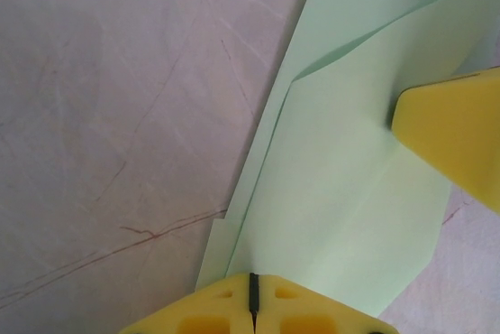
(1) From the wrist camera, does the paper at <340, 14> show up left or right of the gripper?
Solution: right
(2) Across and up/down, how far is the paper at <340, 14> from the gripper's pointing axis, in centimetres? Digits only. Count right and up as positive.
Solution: 2.2, 6.6
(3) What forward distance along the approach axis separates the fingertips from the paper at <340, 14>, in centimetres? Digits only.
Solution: 3.1
